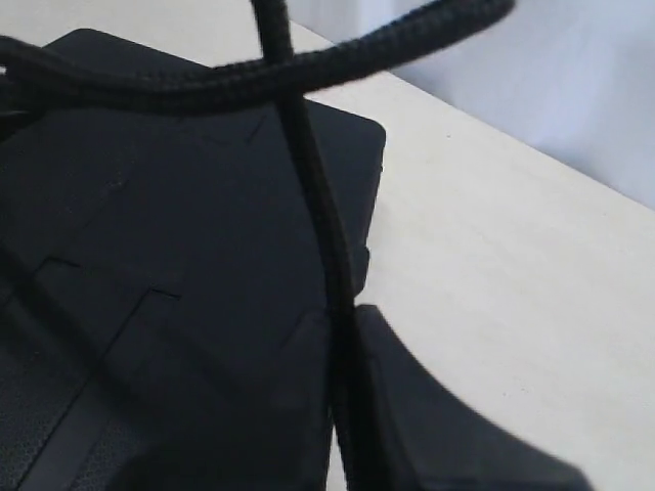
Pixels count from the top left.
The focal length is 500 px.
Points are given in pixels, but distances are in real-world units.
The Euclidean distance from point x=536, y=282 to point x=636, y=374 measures 91 mm.
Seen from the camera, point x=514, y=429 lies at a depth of 284 mm.
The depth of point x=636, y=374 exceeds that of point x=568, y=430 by 52 mm.
